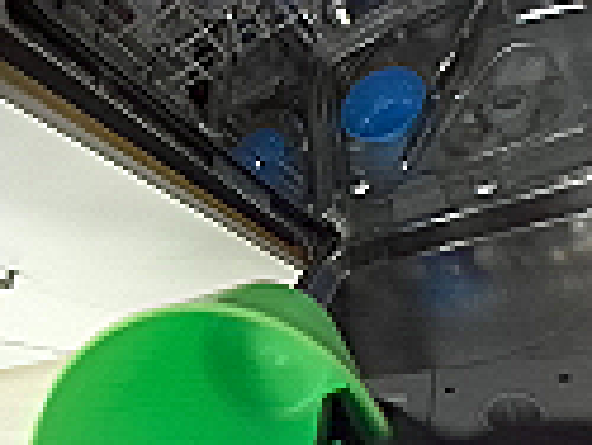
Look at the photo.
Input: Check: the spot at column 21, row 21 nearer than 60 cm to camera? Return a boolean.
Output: true
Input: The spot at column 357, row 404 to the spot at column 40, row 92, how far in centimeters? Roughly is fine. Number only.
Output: 45
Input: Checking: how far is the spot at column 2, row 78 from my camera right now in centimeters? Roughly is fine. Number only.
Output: 39
